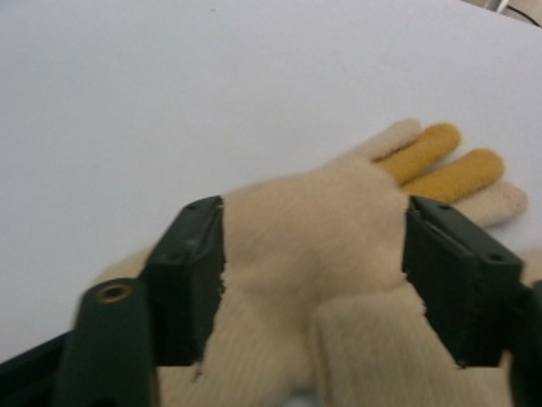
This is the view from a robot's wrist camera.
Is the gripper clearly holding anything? No, a glove lies between its jaws, but no firm grip on it is visible.
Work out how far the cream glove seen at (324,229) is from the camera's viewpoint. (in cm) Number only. 14.4
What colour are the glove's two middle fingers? Mustard yellow
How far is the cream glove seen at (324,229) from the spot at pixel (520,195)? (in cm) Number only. 11.0
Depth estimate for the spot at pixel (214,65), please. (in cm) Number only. 24.5
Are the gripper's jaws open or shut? The gripper's jaws are open.
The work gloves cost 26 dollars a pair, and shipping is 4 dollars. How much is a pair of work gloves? A pair of work gloves costs 26 dollars.
